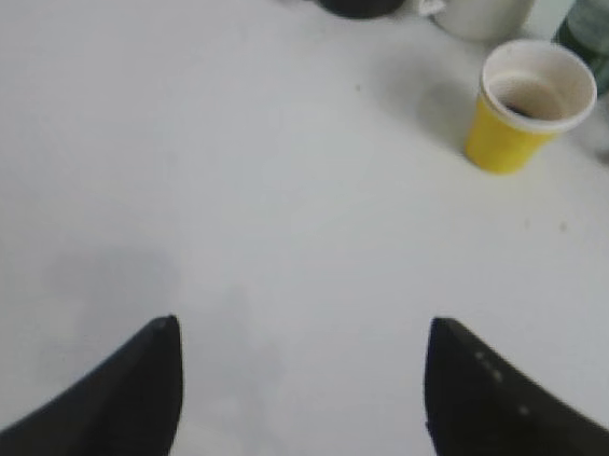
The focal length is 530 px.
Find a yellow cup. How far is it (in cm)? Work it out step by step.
Position in the image: (539, 92)
Edges: (521, 166), (547, 43)
Size in pixels = sqrt((547 - 521)^2 + (166 - 43)^2) = 126 px
Physical size: about 8.6 cm
Depth = focal length * physical size / size in pixels = 530 * 8.6 / 126 = 36.2 cm
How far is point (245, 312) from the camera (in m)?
0.364
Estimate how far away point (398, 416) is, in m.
0.334
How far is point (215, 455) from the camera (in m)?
0.325
